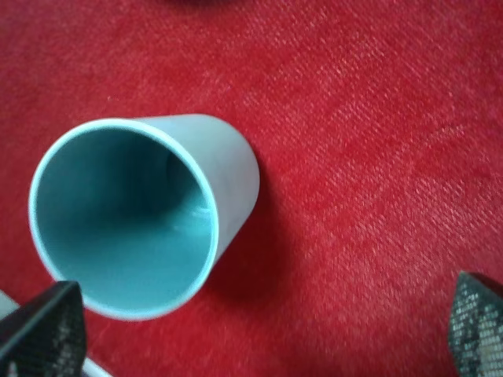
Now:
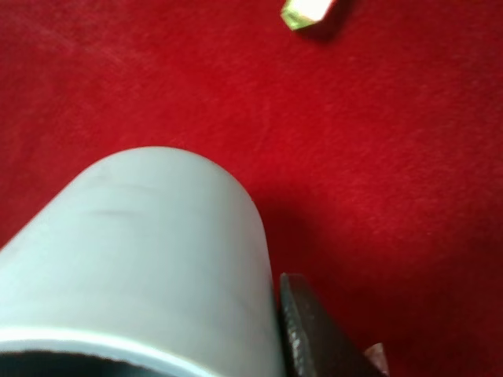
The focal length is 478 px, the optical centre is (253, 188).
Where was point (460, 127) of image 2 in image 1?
out of view
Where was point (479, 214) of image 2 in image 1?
out of view
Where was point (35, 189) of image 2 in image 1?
[326, 144]
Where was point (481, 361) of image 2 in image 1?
out of view
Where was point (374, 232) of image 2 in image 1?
out of view
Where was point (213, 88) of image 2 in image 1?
out of view
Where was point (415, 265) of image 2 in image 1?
out of view
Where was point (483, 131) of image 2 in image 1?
out of view
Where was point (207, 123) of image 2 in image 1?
out of view
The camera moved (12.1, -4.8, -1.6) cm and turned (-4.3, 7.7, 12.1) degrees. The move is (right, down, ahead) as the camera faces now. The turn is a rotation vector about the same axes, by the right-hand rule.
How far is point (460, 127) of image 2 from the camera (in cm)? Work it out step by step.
Same point in image 1: out of view, so can't triangulate
Estimated depth ≈ 26.2 cm
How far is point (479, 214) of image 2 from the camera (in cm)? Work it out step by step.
Same point in image 1: out of view, so can't triangulate
Estimated depth ≈ 27.6 cm
